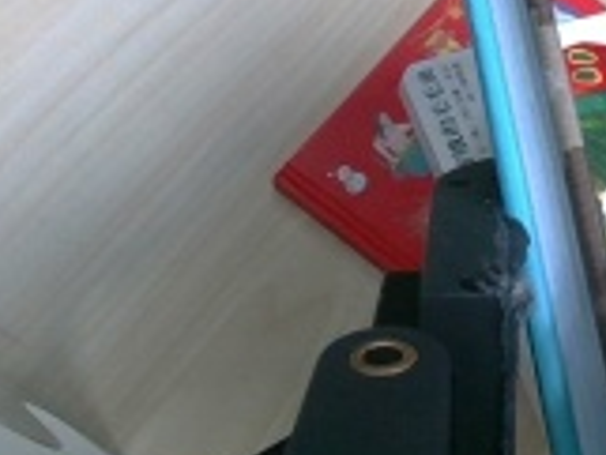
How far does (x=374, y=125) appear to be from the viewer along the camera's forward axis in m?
0.353

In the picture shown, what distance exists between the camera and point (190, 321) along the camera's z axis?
0.337 metres

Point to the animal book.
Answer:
[494, 5]

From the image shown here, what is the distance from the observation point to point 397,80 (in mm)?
360

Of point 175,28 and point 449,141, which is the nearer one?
point 449,141

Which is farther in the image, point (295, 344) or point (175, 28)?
point (175, 28)

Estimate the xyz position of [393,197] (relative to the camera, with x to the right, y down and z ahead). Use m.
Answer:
(0.038, -0.013, 0.345)

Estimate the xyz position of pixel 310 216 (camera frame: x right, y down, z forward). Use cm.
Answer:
(0.4, -0.5, 35.1)

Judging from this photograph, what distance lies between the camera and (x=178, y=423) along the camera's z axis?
326 mm

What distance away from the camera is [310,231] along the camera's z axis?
34.9 cm

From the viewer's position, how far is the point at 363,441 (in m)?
0.062

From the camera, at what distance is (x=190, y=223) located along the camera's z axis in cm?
34.8

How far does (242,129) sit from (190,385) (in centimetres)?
10.7

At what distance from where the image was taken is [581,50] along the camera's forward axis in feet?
1.173

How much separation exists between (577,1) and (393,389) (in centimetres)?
35.8

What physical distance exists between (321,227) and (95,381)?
102mm

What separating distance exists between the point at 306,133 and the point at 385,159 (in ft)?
0.122
